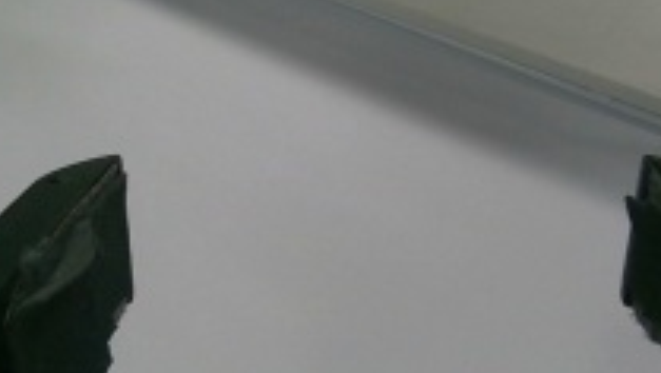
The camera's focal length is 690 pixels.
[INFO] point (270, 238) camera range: 27.2 cm
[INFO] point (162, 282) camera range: 26.8 cm
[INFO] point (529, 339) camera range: 23.4 cm
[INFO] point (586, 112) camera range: 28.3 cm
